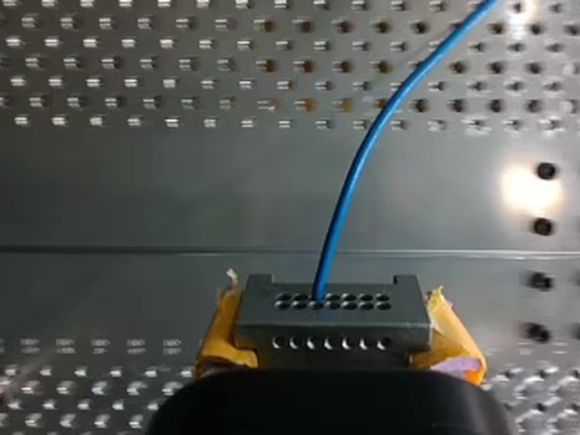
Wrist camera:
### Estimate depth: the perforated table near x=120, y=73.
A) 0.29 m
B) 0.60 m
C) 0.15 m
A)

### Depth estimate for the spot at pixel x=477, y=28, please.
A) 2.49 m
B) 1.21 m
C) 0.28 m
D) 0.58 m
C)

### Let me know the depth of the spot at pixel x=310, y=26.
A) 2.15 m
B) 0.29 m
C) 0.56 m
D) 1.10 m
B)

